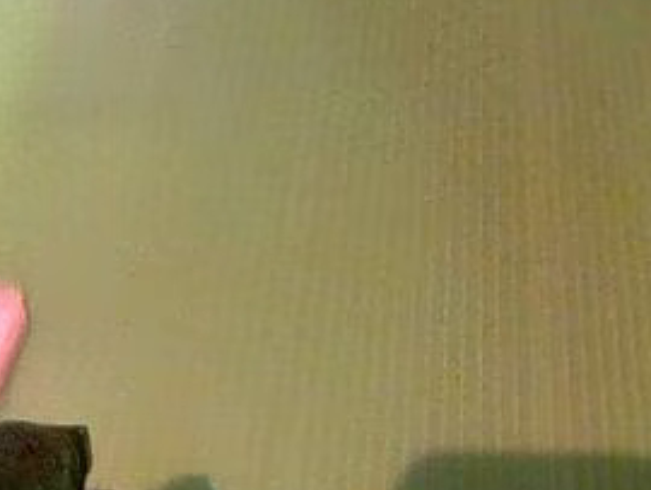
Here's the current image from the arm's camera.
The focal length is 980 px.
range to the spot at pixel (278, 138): 20.6 cm.
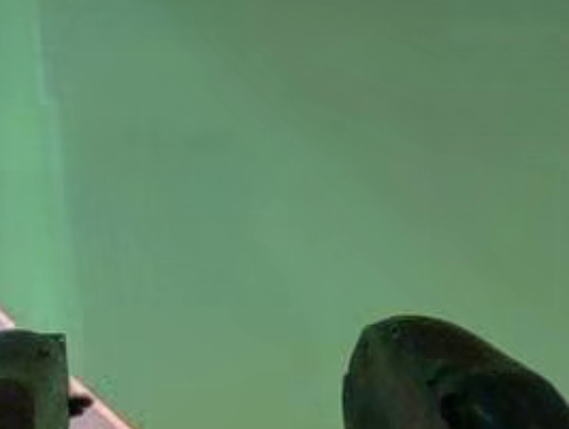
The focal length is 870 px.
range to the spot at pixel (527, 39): 33.9 cm.
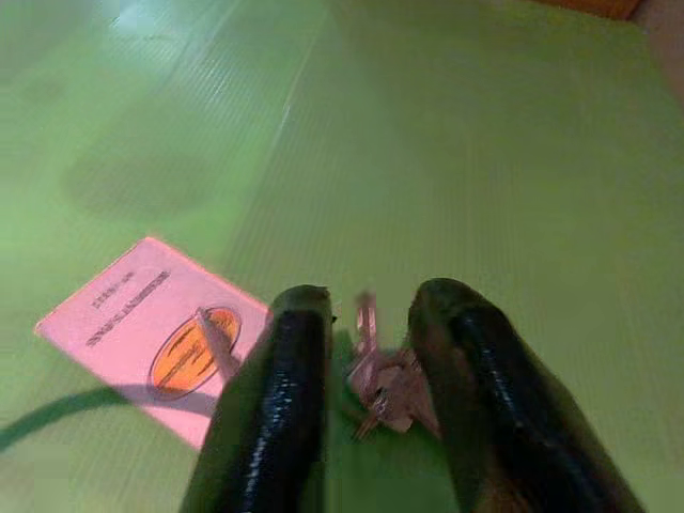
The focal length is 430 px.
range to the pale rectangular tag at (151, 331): 15.7 cm.
